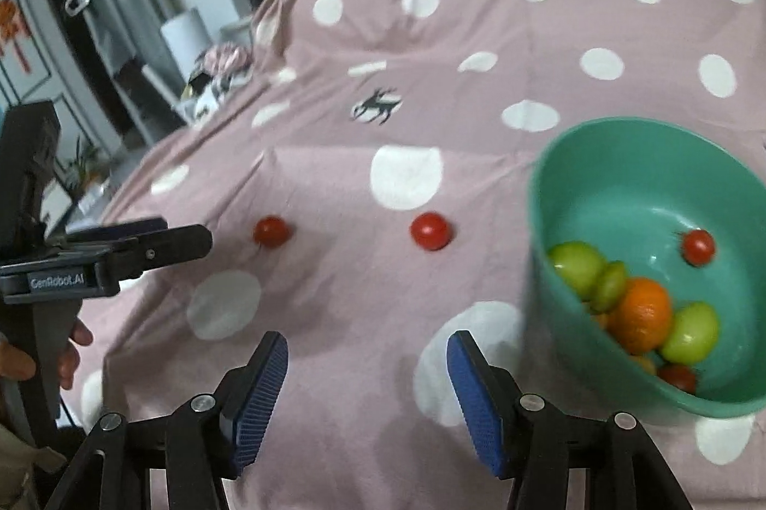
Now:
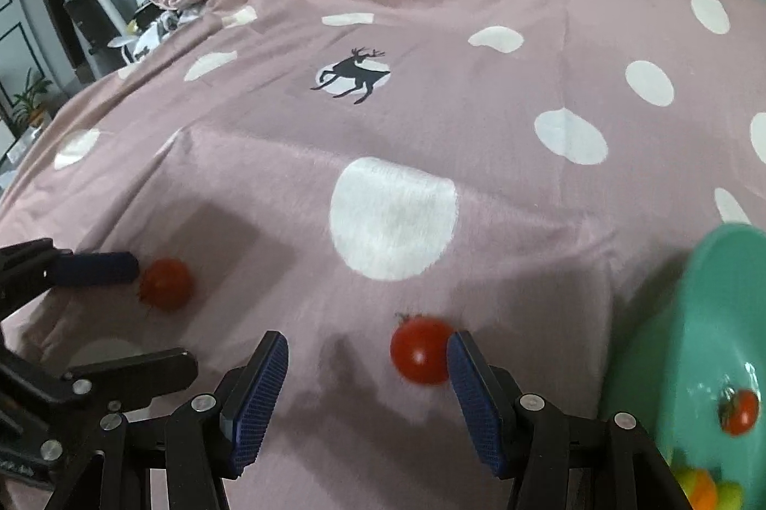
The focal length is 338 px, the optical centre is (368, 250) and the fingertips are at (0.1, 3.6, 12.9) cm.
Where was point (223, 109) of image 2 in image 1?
[290, 137]
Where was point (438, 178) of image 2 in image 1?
[431, 147]
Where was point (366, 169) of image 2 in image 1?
[388, 152]
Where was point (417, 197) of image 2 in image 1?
[419, 160]
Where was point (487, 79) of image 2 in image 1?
[470, 93]
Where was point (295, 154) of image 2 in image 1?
[344, 152]
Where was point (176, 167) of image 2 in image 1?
[267, 172]
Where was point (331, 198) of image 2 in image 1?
[370, 172]
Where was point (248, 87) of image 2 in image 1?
[304, 124]
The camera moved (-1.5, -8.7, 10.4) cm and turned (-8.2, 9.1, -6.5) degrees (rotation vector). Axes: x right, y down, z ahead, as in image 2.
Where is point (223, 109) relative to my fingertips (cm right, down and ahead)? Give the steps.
Match in image 1: (290, 137)
Lens distortion: too large to triangulate
Estimated depth ~ 23.5 cm
Right of the camera ~ -11.6 cm
Down from the camera ~ -11.2 cm
Offset = (right, down, depth) - fingertips = (-11.6, -11.2, 23.5) - (0.1, 3.6, 12.9) = (-11.7, -14.8, 10.6) cm
Between the fingers? no
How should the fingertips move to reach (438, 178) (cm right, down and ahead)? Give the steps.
Match in image 1: (431, 147)
Lens distortion: small
With the camera's turn undone = (431, 147) rotated by (8.2, -9.1, 6.5) degrees = (393, 99)
Parallax in y = 99 - 178 = -79 px
Pixels from centre = 99 - 250 = -151 px
Depth = (focal length * move down - pixels from centre * move ahead) / parallax = (338 * (-8.7) - (-151) * 10.4) / (-79) = (-2940.6 - (-1570.4)) / (-79) = -1370.2 / (-79) = 17.3 cm
Right of the camera ~ 3.7 cm
Down from the camera ~ -3.8 cm
Offset = (right, down, depth) - fingertips = (3.7, -3.8, 17.3) - (0.1, 3.6, 12.9) = (3.6, -7.4, 4.4) cm
Between the fingers? no
